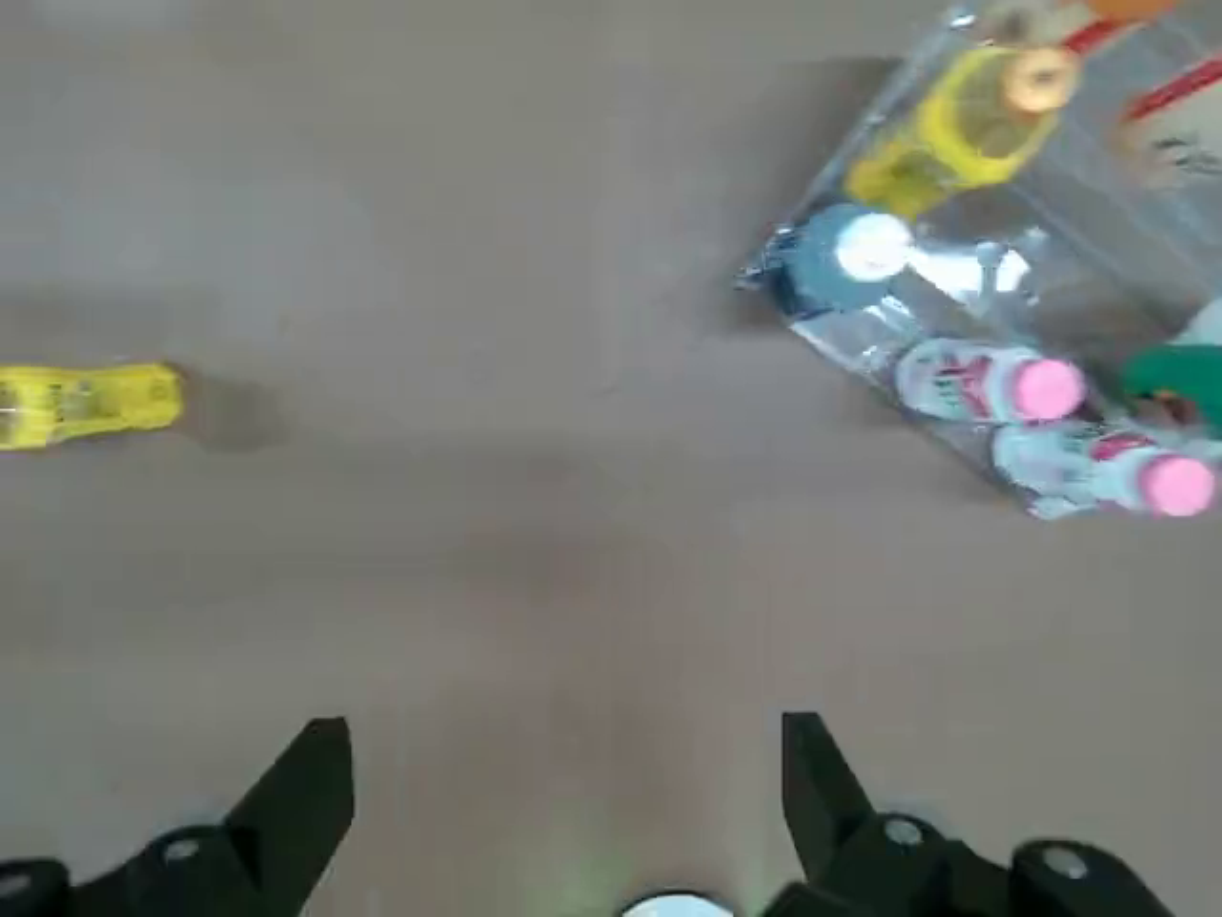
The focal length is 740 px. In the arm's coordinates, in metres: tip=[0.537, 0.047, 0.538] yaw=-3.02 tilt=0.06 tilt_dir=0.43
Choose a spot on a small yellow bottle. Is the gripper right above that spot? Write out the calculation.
Small yellow bottle: at (990, 113)
Going straight down, the gripper lands at: (640, 443)
Offset right in the image ≈ 0.179 m
Offset up in the image ≈ 0.192 m
Image right, in the arm's axes = (cos(yaw), sin(yaw)) = (cos(-3.02), sin(-3.02)) = (-0.993, -0.121)
Image up, in the arm's axes = (-sin(yaw), cos(yaw)) = (0.121, -0.993)
Move = offset right × image right + offset up × image up = 0.179 × (-0.993, -0.121) + 0.192 × (0.121, -0.993) = (-0.155, -0.212) m
New position = tip + move = (0.537, 0.047) + (-0.155, -0.212) = (0.382, -0.165) m
Distance to move = √((-0.155)² + (-0.212)²) = 0.263 m
Lined up (within 0.02 m)? 0.263 ≥ 0.02, so no
